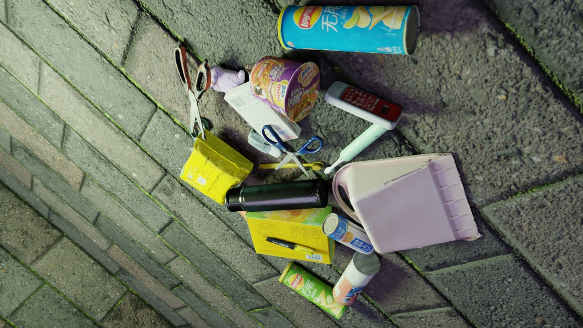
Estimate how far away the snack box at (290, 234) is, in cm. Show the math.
Edges: (252, 240), (334, 240)
True span across the view ≈ 20.9 cm
Span in the image = 334 - 252 = 82 px
Focal length ≈ 420 px
Distance = focal length × true span / span in the image = 420 × 20.9 / 82 = 107.0 cm
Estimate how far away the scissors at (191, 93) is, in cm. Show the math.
Edges: (181, 43), (200, 134)
True span across the view ≈ 20.5 cm
Span in the image = √((200 - 181)² + (134 - 43)²) = 93 px
Distance = focal length × true span / span in the image = 420 × 20.5 / 93 = 92.6 cm
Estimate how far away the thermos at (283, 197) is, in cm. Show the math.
Edges: (225, 202), (328, 192)
True span across the view ≈ 24.7 cm
Span in the image = √((328 - 225)² + (202 - 192)²) = 103 px
Distance = focal length × true span / span in the image = 420 × 24.7 / 103 = 100.7 cm
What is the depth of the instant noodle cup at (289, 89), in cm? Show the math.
Edges: (249, 81), (320, 81)
True span across the view ≈ 13.2 cm
Span in the image = 320 - 249 = 71 px
Distance = focal length × true span / span in the image = 420 × 13.2 / 71 = 78.1 cm
